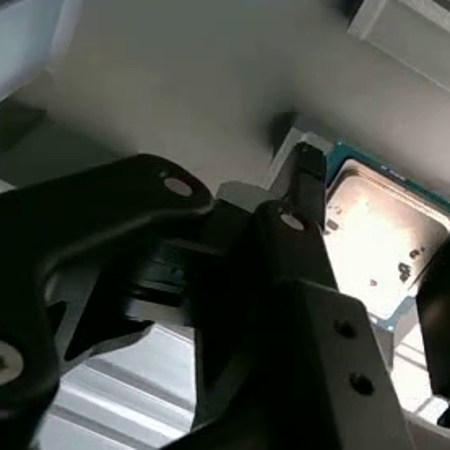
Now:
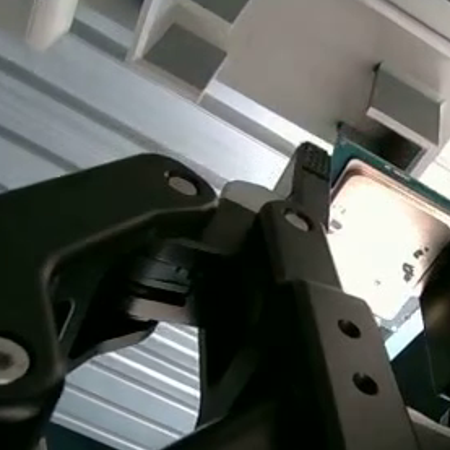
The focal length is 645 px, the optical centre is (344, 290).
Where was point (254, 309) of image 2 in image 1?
on the gripper
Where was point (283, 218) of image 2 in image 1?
on the gripper
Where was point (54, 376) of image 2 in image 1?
on the gripper
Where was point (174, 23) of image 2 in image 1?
hidden
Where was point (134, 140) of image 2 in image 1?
hidden
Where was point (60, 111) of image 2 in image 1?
out of view
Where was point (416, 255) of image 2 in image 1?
moved
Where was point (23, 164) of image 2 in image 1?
out of view
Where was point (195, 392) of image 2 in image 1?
out of view
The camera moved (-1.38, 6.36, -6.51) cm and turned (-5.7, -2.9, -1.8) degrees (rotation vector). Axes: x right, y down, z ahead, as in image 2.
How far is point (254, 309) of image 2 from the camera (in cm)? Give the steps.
In image 1: it moves with the camera, so can't triangulate
Estimated depth ~ 10.1 cm
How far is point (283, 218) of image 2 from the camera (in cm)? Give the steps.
In image 1: it moves with the camera, so can't triangulate
Estimated depth ~ 11.1 cm
